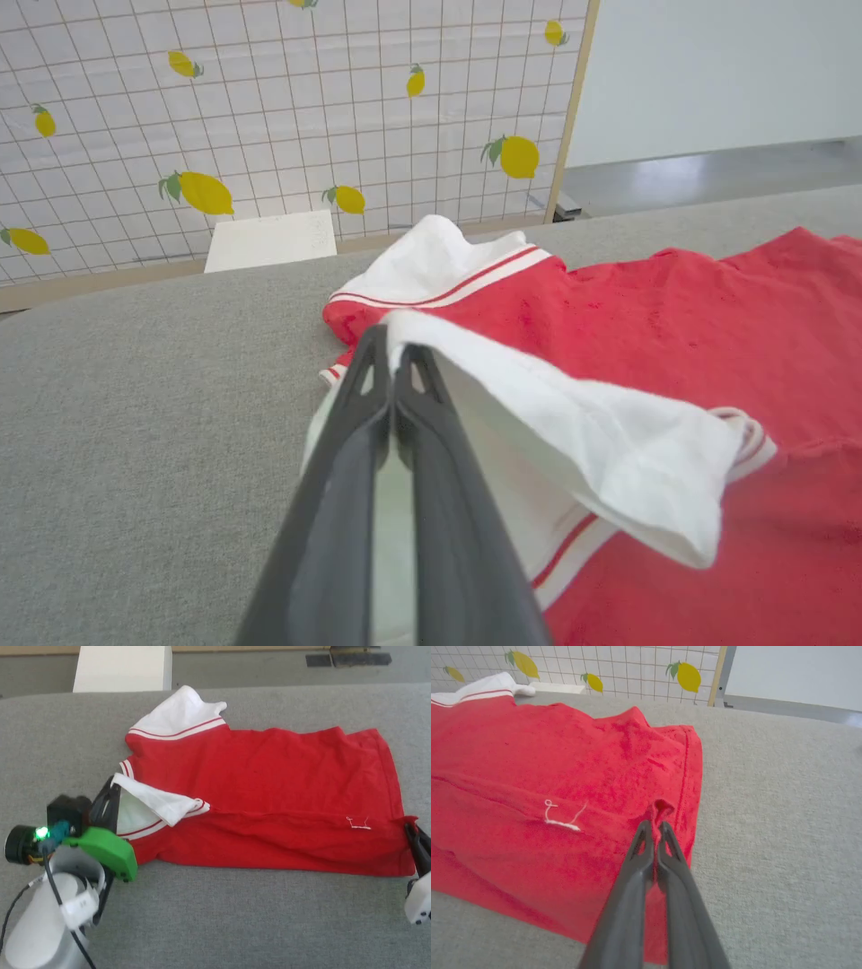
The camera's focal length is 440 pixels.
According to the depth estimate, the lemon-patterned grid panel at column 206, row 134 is 67 cm from the camera.
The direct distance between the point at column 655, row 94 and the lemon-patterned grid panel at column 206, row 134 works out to 98 cm.
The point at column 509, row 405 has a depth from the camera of 10 cm.
